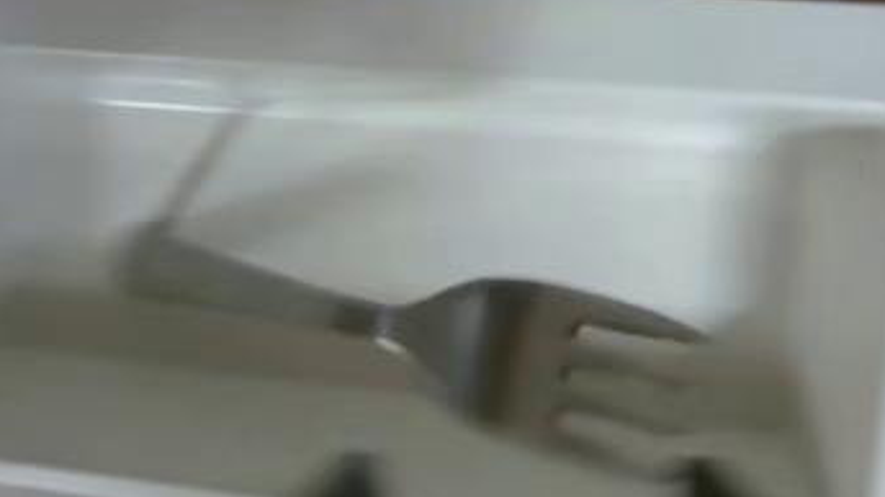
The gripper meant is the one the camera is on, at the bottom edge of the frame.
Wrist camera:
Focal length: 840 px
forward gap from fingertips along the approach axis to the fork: 4.4 inches
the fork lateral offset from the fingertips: left by 0.3 inches
